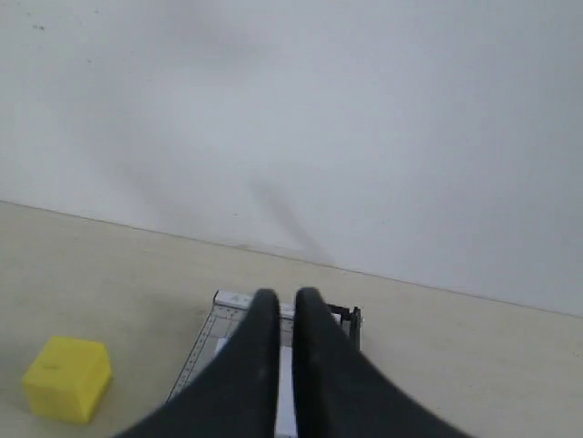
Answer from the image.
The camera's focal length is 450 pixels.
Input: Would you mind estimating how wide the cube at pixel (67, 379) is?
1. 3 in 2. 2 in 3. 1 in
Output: 1
